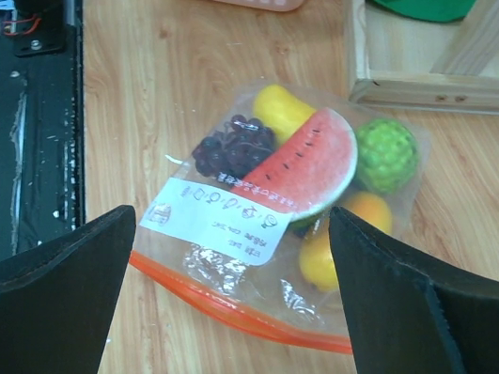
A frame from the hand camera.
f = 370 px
A point one quarter of the way from the yellow fruit at [277, 107] toward the green ball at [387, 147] lies on which side of the yellow fruit at [277, 107], left or right?
A) right
B) left
Answer: A
If the photo were rotated 180 degrees, which side of the green ball would the yellow fruit at [277, 107] be on, left or right?
A) left
B) right
Answer: B
